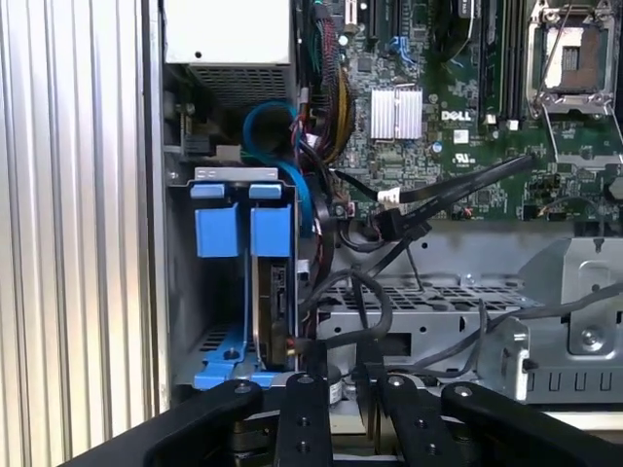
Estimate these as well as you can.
viewer distance to the green board at x=458, y=117	34 cm
camera-to-disk at x=274, y=282 distance	21 cm
true distance the disk at x=274, y=282 to the green board at x=458, y=117	23 cm
range to the point at x=206, y=218	20 cm
the point at x=453, y=367 z-depth	27 cm
viewer distance to the point at x=435, y=243	36 cm
